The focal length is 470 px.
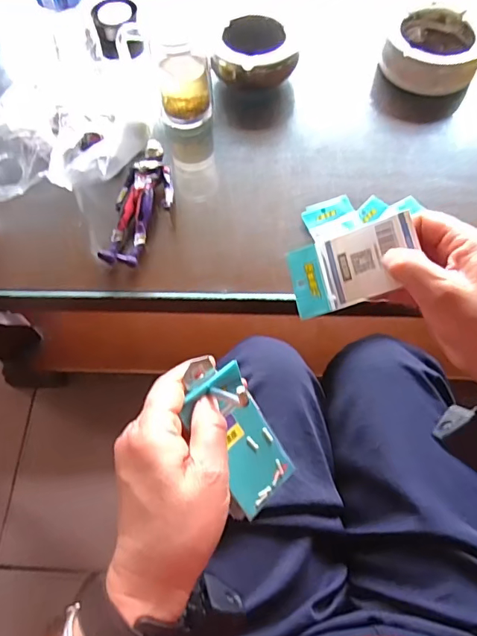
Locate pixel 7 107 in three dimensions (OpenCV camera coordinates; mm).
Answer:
(-306, -279, 625)

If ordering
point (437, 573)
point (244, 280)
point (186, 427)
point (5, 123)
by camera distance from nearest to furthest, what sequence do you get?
point (186, 427) < point (437, 573) < point (244, 280) < point (5, 123)

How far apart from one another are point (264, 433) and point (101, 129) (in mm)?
434

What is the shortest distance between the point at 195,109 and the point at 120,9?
0.793 ft

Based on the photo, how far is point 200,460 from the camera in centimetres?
27.7

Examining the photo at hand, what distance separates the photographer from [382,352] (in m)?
0.525

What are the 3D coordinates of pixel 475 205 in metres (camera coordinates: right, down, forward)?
(0.288, -0.136, 0.573)

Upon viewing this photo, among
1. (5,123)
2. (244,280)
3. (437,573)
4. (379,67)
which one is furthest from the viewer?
(379,67)

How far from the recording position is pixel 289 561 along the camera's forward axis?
1.350 feet

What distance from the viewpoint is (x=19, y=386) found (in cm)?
95.5

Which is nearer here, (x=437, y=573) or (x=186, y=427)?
(x=186, y=427)

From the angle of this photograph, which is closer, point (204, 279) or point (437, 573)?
point (437, 573)

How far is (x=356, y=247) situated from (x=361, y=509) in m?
0.277

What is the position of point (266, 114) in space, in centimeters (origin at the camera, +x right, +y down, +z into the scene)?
(4.2, -30.8, 71.2)

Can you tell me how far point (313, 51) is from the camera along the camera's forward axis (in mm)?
724

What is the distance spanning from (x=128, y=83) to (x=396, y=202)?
1.325ft

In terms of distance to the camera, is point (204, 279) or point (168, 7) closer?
point (204, 279)

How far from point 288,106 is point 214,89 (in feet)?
0.376

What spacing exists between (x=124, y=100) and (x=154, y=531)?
0.591m

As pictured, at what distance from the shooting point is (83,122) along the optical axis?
0.567 metres

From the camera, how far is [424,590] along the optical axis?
1.334 feet

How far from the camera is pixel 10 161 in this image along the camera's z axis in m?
0.622

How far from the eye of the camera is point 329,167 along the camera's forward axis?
0.624 m
